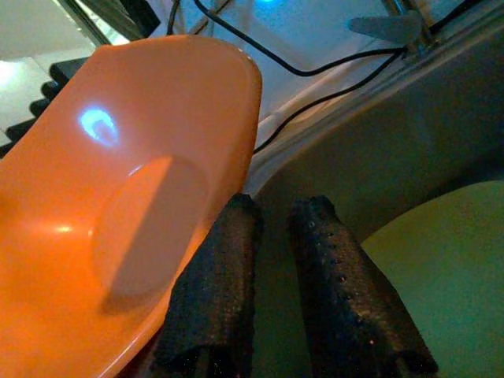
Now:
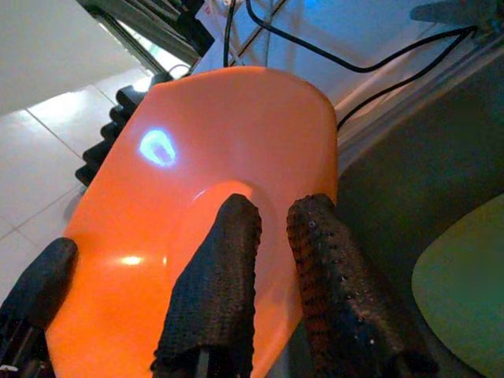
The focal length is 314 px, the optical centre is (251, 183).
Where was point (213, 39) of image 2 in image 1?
[159, 22]
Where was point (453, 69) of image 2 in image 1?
[384, 84]
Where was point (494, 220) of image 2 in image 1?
[408, 231]
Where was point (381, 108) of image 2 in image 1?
[319, 115]
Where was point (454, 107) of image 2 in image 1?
[382, 120]
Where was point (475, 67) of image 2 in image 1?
[402, 84]
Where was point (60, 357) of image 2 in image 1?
out of view
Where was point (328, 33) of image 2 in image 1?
[275, 34]
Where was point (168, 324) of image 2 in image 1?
on the gripper
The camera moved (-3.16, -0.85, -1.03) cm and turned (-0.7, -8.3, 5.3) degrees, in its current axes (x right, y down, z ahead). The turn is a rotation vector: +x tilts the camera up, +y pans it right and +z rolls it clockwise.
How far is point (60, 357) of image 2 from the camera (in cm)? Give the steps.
Match in image 1: out of view, so can't triangulate
Depth ≈ 17.8 cm
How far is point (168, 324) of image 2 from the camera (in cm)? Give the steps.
Match in image 1: it moves with the camera, so can't triangulate
Depth ≈ 6.0 cm
